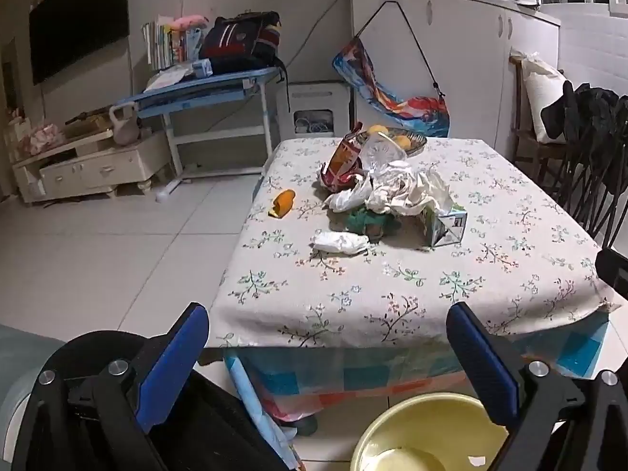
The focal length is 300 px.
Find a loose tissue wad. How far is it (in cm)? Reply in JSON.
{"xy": [339, 242], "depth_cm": 31.1}
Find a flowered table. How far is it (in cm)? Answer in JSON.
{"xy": [423, 289], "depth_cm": 26.4}
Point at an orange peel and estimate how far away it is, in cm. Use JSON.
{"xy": [283, 202], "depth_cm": 39.4}
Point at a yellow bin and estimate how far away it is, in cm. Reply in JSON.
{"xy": [429, 461], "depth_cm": 40.0}
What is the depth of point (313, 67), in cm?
144.1
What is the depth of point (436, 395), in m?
0.320
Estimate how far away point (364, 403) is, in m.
0.546
